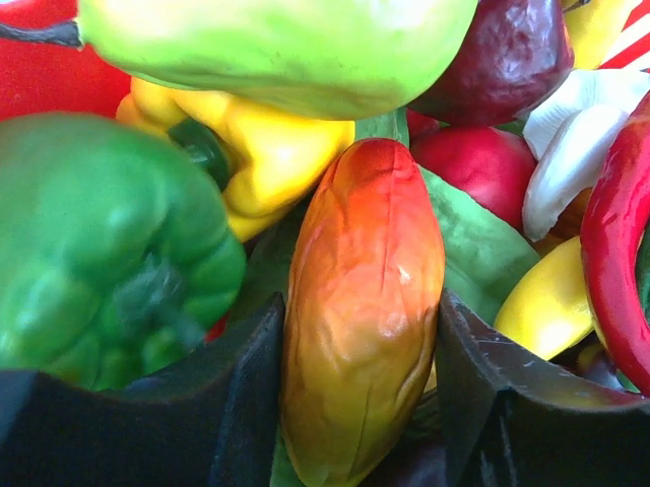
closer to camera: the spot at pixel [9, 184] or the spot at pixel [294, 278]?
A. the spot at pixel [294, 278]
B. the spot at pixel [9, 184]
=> B.
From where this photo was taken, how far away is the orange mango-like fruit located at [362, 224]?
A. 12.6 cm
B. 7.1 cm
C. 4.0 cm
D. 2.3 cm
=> A.
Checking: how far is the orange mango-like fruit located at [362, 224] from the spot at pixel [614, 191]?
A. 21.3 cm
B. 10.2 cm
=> B.
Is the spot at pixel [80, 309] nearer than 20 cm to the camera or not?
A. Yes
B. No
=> A.
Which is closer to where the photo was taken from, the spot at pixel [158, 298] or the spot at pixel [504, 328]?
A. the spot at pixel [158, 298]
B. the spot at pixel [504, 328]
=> A.
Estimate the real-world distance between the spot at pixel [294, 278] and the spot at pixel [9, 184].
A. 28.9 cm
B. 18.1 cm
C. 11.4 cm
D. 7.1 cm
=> D.
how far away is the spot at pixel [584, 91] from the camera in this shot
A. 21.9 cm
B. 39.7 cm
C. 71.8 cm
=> A.
